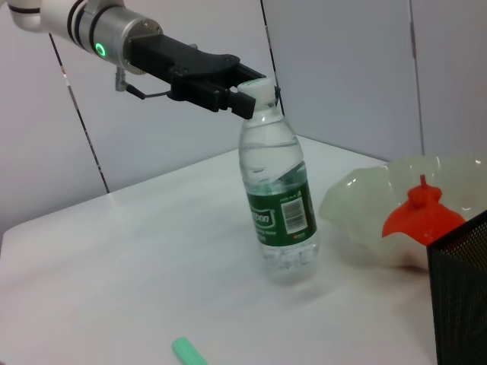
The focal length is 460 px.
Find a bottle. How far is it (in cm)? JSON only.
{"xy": [272, 167], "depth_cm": 42.6}
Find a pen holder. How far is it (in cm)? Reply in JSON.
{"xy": [469, 321], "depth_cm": 29.4}
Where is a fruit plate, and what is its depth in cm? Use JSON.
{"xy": [361, 201], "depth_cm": 56.4}
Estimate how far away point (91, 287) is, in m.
0.571
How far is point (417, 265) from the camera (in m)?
0.447
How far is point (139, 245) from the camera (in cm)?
65.0
